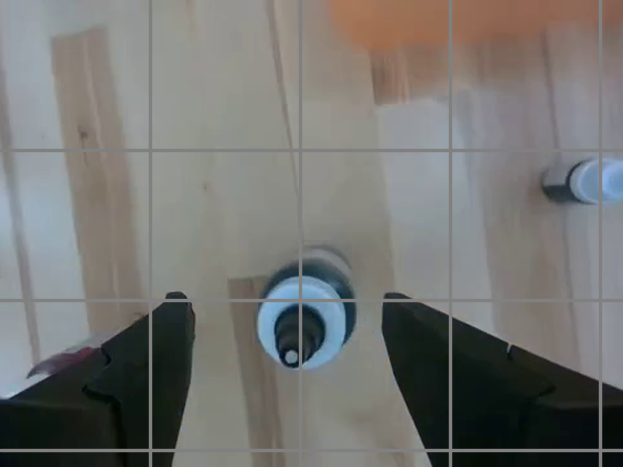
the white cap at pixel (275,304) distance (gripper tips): 21 mm
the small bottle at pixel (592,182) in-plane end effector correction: right 121 mm, up 19 mm
